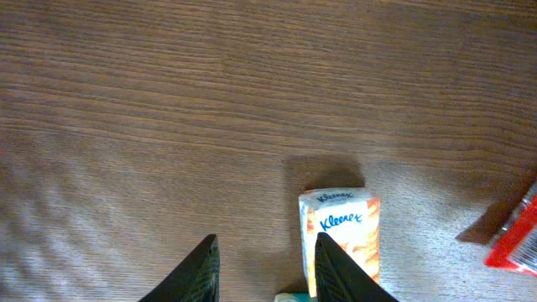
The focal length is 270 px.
what's the in-plane offset to the red crinkly plastic packet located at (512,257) from the tool tip's line
=> Right 198 millimetres / down 101 millimetres.
In the approach direction, what's the distance between the fingertips and the red crinkly plastic packet?
=> Approx. 89 millimetres.
